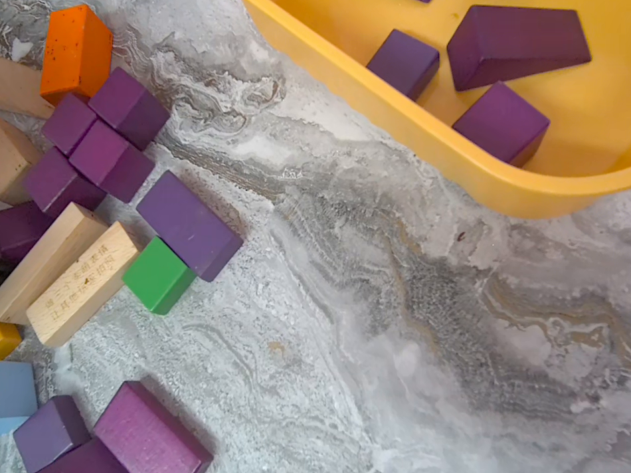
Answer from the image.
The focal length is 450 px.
Would the purple bar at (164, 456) get closer to the centre if the camera's view shifted left? yes
If you read the image row by row starting at the top edge, which of the purple bar or the green block at (160, 276) comes up first? the green block
